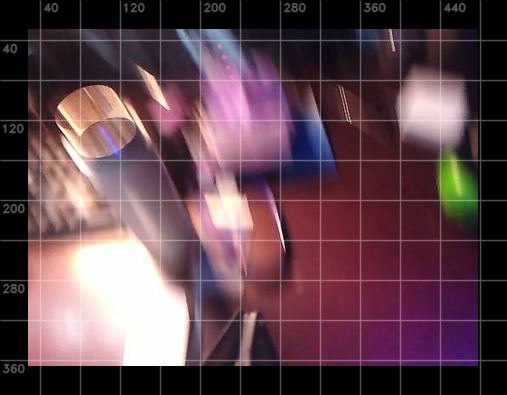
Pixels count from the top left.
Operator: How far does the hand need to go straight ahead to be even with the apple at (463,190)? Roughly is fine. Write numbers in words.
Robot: Twenty-nine centimetres
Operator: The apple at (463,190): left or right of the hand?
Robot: Right
